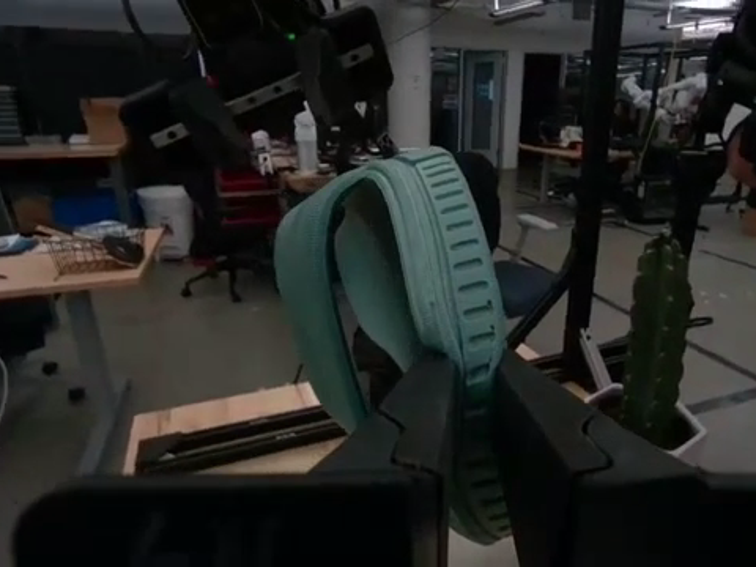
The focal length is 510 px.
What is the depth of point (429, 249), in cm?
10.4
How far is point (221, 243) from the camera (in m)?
3.999
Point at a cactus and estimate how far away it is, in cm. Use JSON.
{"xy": [663, 296], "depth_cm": 55.6}
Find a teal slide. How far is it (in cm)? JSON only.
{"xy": [411, 260], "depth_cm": 10.5}
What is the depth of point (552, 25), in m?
5.598
